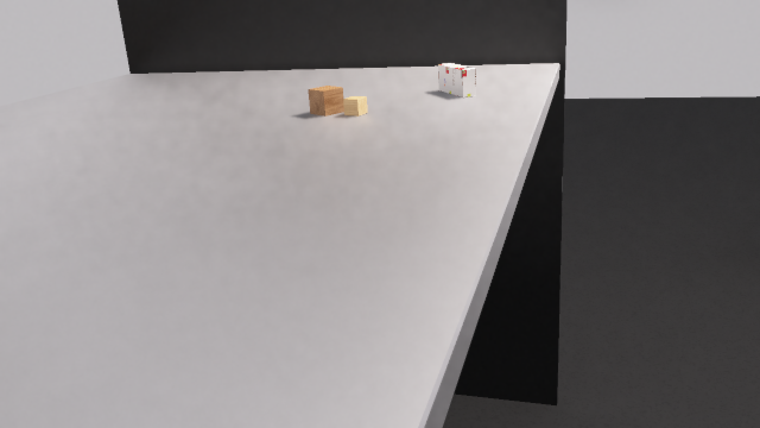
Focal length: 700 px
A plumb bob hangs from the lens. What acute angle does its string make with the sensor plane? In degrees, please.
19
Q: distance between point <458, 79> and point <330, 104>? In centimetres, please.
21.3
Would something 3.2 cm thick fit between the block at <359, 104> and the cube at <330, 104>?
nope
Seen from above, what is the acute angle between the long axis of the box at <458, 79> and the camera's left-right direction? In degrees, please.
68
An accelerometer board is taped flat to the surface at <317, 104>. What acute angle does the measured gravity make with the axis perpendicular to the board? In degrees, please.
90
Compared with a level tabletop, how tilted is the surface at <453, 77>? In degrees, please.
90
